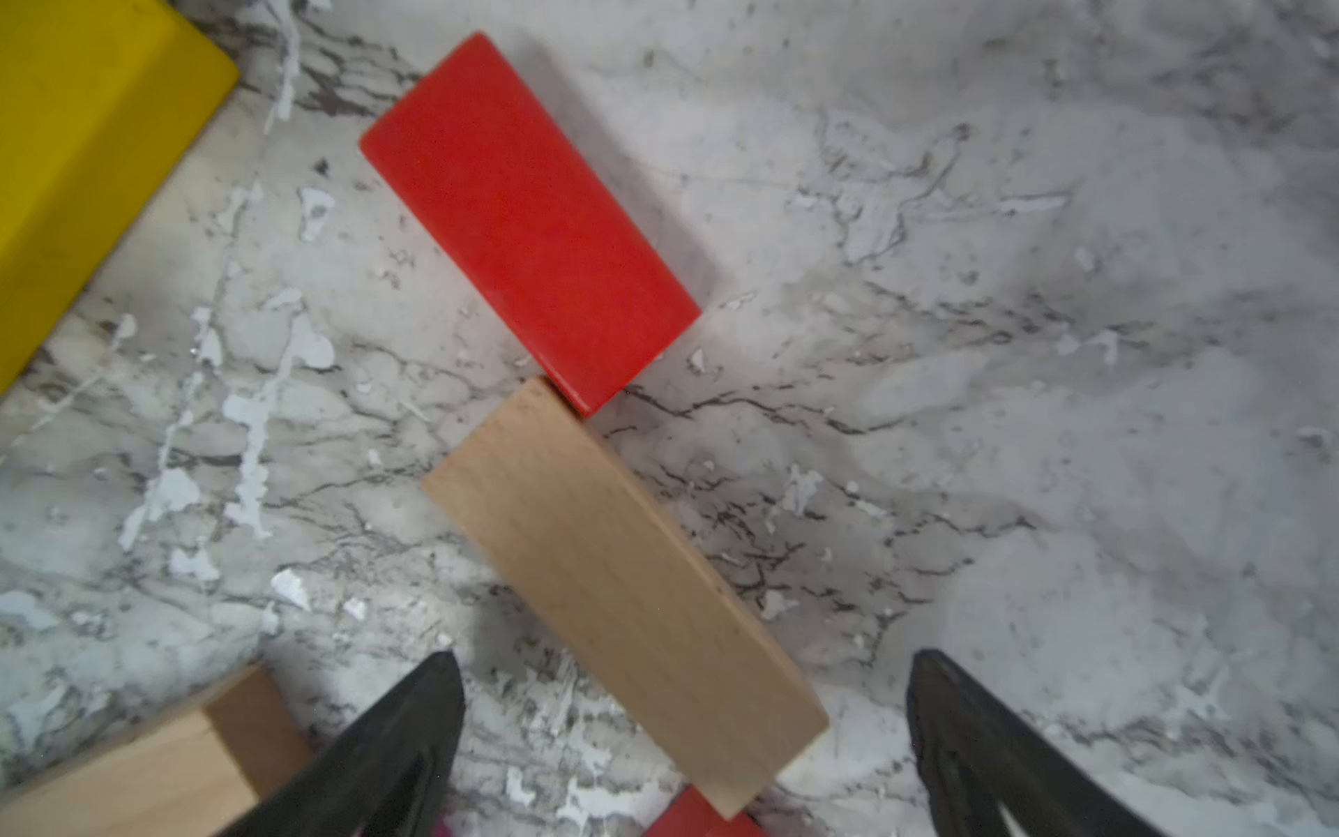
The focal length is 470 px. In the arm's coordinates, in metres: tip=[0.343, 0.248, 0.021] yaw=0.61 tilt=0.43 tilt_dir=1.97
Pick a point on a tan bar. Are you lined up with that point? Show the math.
Tan bar: pixel (623, 580)
Going straight down, the gripper lands at: (675, 684)
Error right in the picture ≈ -0.011 m
Error up in the picture ≈ 0.021 m
Picture right, in the arm's axes = (cos(yaw), sin(yaw)) = (cos(0.61), sin(0.61)) = (0.820, 0.573)
Picture up, in the arm's axes = (-sin(yaw), cos(yaw)) = (-0.573, 0.820)
Move = error right × picture right + error up × picture up = -0.011 × (0.820, 0.573) + 0.021 × (-0.573, 0.820) = (-0.021, 0.011) m
Target = tip + move = (0.343, 0.248) + (-0.021, 0.011) = (0.322, 0.259) m
Length of the move = √((-0.021)² + 0.011²) = 0.024 m
Lined up (within 0.02 m)? 0.024 ≥ 0.02, so no
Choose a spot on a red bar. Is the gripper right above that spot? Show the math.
Red bar: pixel (528, 217)
Going straight down, the gripper lands at: (675, 684)
Error right in the picture ≈ -0.027 m
Error up in the picture ≈ 0.084 m
Picture right, in the arm's axes = (cos(yaw), sin(yaw)) = (cos(0.61), sin(0.61)) = (0.820, 0.573)
Picture up, in the arm's axes = (-sin(yaw), cos(yaw)) = (-0.573, 0.820)
Move = error right × picture right + error up × picture up = -0.027 × (0.820, 0.573) + 0.084 × (-0.573, 0.820) = (-0.070, 0.053) m
Target = tip + move = (0.343, 0.248) + (-0.070, 0.053) = (0.273, 0.301) m
Length of the move = √((-0.070)² + 0.053²) = 0.088 m
Lined up (within 0.02 m)? 0.088 ≥ 0.02, so no
